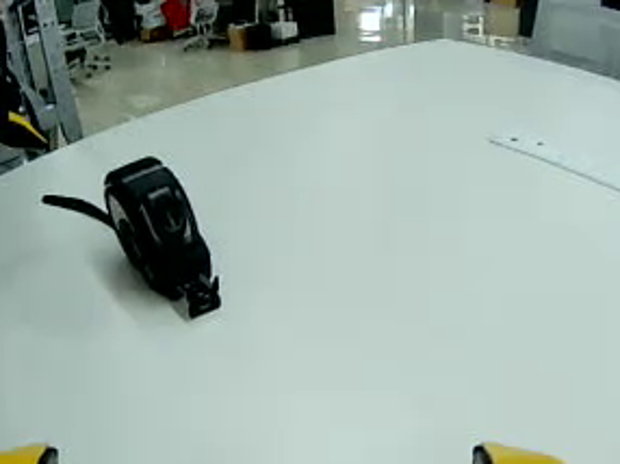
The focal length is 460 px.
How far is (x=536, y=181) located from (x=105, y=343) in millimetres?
420

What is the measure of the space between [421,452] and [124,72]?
4854 millimetres

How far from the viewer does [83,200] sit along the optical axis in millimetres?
437

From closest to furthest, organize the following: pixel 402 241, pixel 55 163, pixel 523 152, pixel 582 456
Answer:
1. pixel 582 456
2. pixel 402 241
3. pixel 523 152
4. pixel 55 163

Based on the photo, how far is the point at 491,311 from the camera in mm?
285

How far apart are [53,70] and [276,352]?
0.974 meters

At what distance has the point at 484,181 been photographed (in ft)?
1.428

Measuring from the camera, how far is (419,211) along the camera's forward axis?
391 millimetres

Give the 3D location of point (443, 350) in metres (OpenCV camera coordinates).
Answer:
(0.080, 0.070, 0.260)

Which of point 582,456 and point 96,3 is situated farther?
point 96,3

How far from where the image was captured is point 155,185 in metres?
0.291

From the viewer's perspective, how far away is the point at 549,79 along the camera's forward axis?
0.785 metres

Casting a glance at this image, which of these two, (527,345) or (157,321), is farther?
(157,321)

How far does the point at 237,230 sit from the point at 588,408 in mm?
293

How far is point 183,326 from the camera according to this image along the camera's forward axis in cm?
28.5

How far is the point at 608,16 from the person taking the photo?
0.869m

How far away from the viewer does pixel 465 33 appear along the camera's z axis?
4418 millimetres

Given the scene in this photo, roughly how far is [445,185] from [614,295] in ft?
0.641

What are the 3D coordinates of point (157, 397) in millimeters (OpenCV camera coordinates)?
(-85, 94, 237)

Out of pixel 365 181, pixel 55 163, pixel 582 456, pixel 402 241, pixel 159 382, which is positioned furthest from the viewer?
pixel 55 163

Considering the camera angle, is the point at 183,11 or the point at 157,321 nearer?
the point at 157,321

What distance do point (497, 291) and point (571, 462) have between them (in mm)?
137

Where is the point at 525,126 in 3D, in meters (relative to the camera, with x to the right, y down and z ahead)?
(0.295, -0.142, 0.563)
